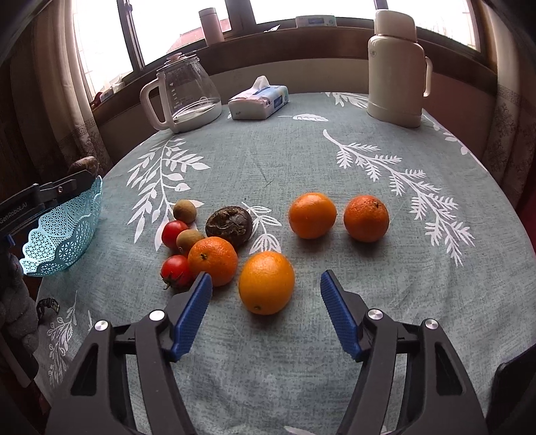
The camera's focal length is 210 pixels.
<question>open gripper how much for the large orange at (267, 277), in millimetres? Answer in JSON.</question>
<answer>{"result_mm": 35}</answer>
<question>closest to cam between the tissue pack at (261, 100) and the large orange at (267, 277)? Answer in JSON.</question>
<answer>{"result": "large orange"}</answer>
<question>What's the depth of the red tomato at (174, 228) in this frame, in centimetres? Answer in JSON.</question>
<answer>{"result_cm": 18.5}</answer>
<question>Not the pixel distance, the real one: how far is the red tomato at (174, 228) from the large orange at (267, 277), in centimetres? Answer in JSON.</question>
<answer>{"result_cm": 11.2}</answer>
